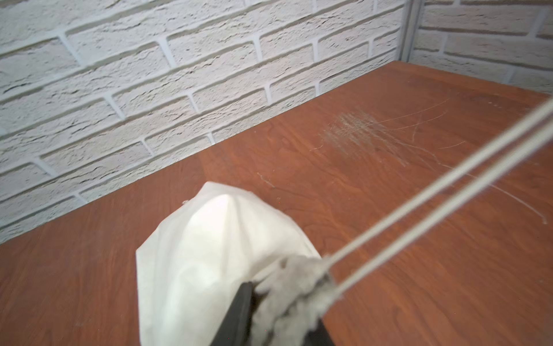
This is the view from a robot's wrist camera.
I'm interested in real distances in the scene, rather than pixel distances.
As the crow flies, the point at (315, 176) to the point at (235, 79) is 28.0 centimetres.
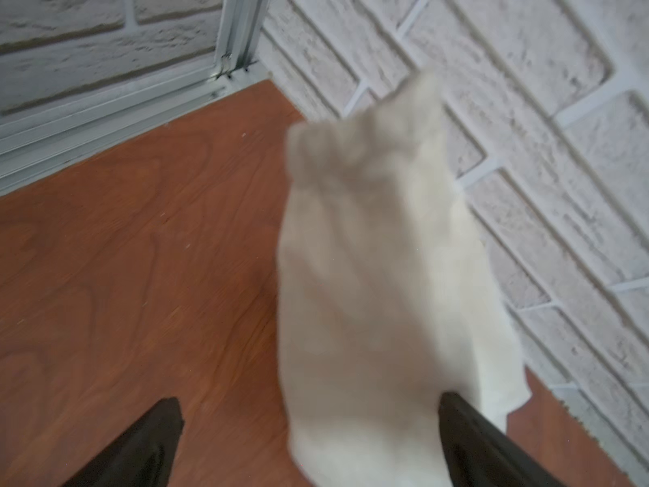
As the crow flies, the point at (183, 453) to the point at (536, 110) is 37.4 centimetres.
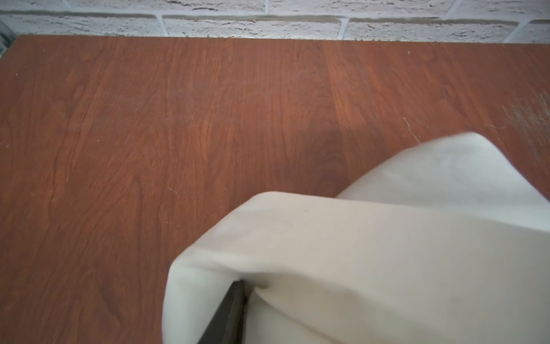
As the crow flies, the point at (49, 41) to the point at (477, 89) is 67.7 centimetres.
